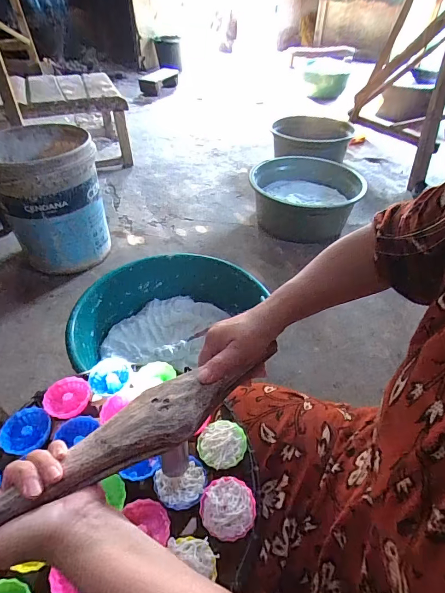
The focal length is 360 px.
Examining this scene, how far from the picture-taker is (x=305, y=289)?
42.5 centimetres

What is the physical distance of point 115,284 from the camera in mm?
892

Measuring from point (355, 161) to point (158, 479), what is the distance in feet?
5.862

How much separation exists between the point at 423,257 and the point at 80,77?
1948 mm

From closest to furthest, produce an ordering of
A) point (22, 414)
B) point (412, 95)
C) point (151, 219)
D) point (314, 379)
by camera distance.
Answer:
point (22, 414) < point (314, 379) < point (151, 219) < point (412, 95)

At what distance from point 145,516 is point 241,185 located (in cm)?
144.4

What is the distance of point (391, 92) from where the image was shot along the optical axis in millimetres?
2109

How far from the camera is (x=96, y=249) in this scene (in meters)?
1.158

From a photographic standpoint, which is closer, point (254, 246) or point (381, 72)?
point (254, 246)

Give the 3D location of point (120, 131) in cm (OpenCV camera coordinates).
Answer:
(-49.6, -80.7, 174.5)

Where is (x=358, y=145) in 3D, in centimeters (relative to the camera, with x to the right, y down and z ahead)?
(70.3, -77.9, 184.4)

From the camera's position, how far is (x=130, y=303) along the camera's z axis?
0.934m

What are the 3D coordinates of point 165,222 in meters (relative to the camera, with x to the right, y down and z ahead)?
(-0.225, -0.293, 1.415)

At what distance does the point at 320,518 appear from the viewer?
0.431 meters

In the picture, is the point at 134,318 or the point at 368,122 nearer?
the point at 134,318

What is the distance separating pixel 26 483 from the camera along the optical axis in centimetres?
28.8

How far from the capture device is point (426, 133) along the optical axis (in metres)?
1.472

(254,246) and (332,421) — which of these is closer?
(332,421)

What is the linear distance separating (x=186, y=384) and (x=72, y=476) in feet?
0.430

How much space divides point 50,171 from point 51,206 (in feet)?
0.328

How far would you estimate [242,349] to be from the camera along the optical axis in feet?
1.286

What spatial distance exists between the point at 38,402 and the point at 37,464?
0.248 meters

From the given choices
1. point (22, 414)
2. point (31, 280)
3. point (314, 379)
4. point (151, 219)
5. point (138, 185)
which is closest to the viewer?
point (22, 414)
